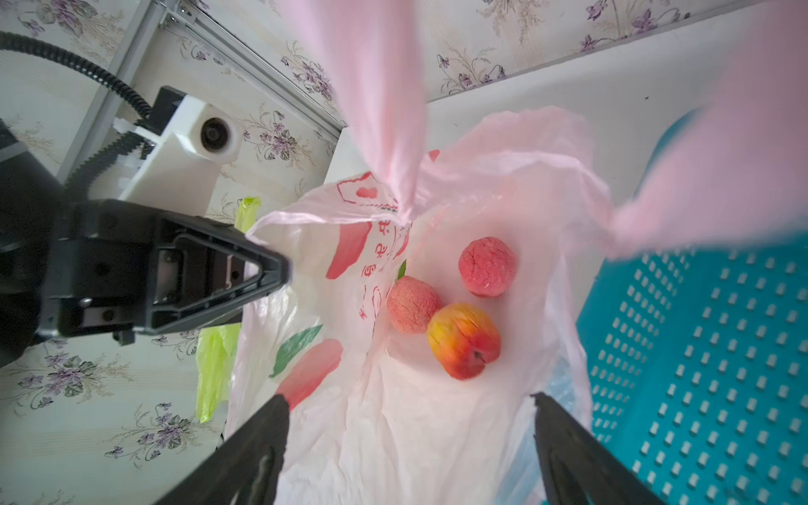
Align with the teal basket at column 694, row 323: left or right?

right

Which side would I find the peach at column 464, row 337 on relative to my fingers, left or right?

right

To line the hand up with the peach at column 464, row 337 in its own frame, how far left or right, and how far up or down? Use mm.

right 52, down 100

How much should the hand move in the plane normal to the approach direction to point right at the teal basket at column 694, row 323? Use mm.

right 220, down 56

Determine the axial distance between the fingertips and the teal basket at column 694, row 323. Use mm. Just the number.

111

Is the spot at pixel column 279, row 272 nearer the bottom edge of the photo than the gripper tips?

no

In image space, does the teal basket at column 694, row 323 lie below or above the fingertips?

above

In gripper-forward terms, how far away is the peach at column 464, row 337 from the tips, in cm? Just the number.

14.3

